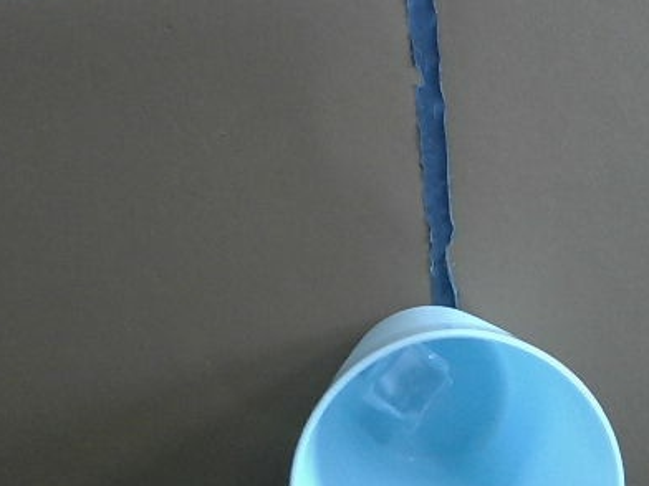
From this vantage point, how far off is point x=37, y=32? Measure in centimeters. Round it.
25 cm
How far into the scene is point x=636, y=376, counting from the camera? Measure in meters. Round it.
0.26 m
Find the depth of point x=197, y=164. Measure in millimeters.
256 mm
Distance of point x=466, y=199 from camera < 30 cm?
yes
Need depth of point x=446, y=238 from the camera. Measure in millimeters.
254 mm
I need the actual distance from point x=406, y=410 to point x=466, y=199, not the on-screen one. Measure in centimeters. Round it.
7 cm
